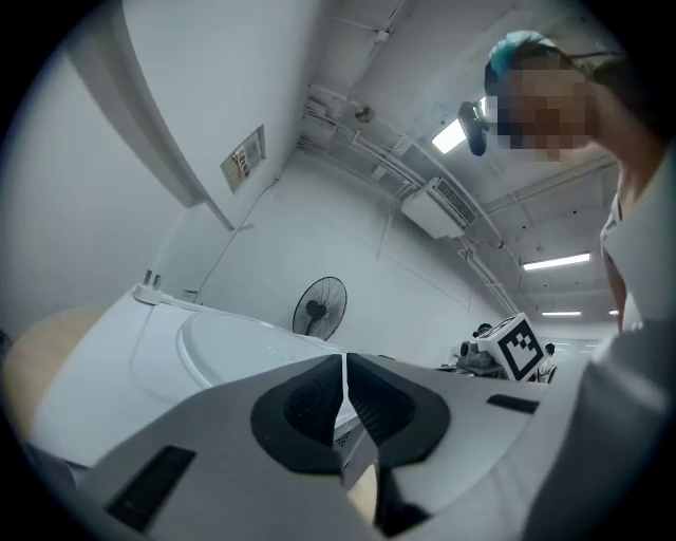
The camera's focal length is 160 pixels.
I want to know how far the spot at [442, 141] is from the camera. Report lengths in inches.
I'd say 42.9 in.
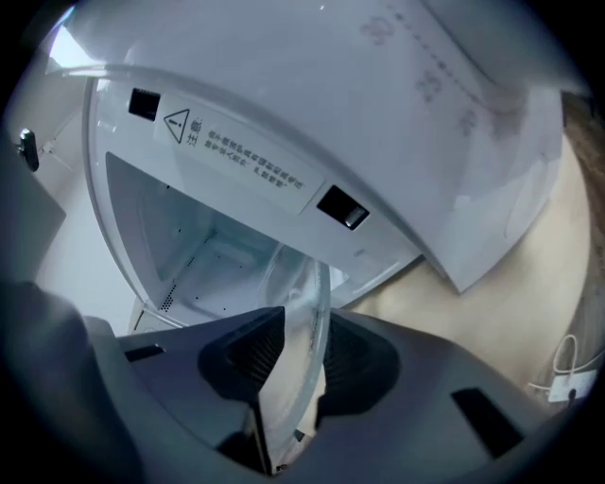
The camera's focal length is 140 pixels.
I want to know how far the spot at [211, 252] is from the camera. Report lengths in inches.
I'd say 13.2 in.
